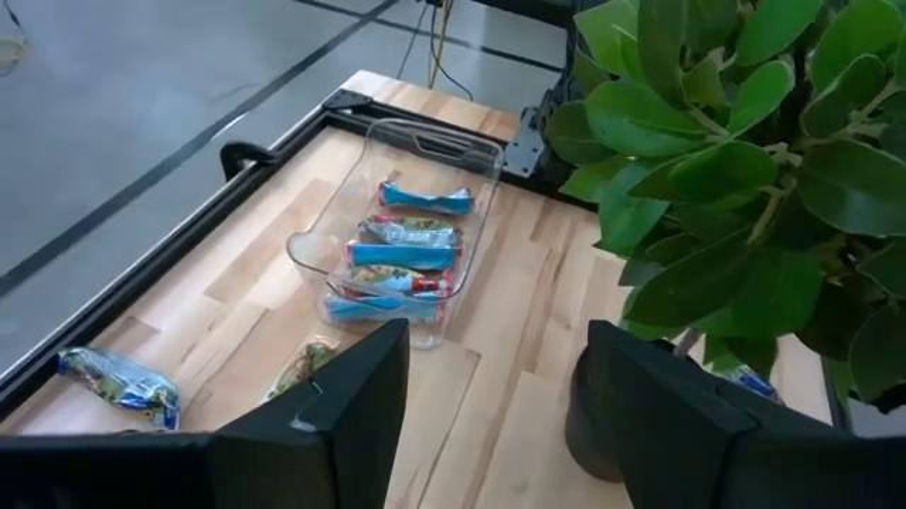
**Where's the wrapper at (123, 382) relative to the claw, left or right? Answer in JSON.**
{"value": "left"}

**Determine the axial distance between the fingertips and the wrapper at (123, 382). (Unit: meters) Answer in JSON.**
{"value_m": 0.246}

